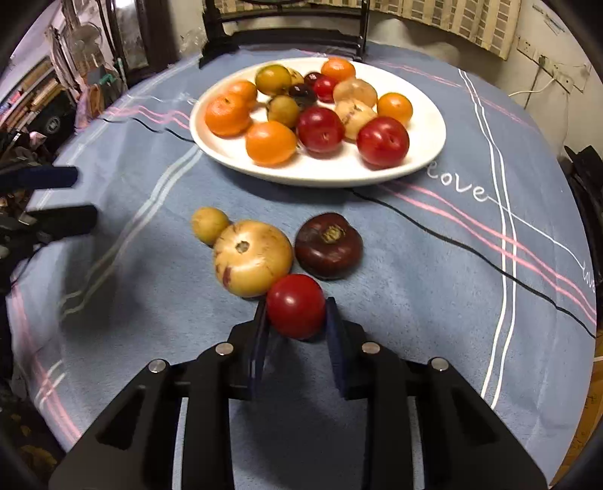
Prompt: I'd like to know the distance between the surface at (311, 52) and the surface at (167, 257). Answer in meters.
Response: Somewhere around 0.478 meters.

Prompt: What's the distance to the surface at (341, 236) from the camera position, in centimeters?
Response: Roughly 13.3 centimeters.

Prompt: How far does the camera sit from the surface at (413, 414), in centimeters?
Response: It's roughly 9.4 centimeters from the lens.

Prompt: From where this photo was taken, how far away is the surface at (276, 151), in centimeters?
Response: That's 16.0 centimeters.

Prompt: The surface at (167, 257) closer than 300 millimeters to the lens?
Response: Yes

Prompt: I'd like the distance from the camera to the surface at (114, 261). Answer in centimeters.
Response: It's roughly 14.9 centimeters from the lens.

